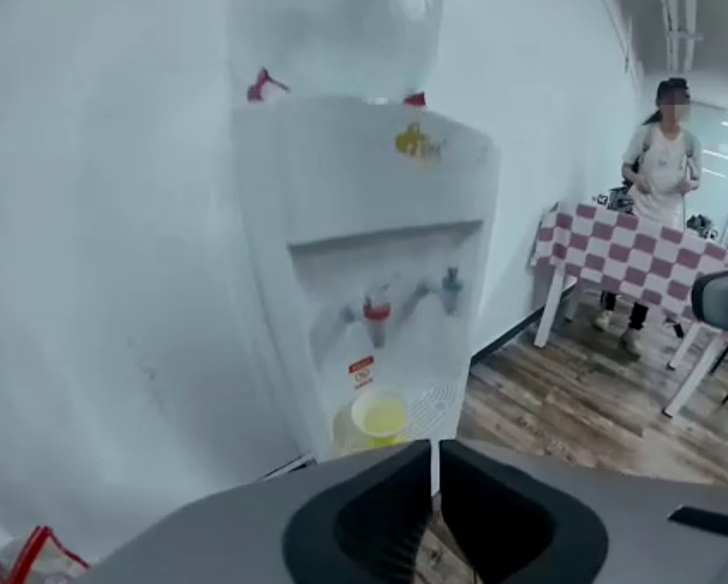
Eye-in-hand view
| the spot at (557, 93) distance from lens (metres) | 0.695 |
| the spot at (565, 206) / the spot at (347, 389) distance (metres) | 1.112 |
| measured distance the spot at (251, 134) to the spot at (452, 86) (metres) | 0.602 |
| the spot at (577, 169) depth estimate (metres) | 0.960 |
| camera-nearest of the spot at (251, 134) and the spot at (452, 86) | spot at (251, 134) |
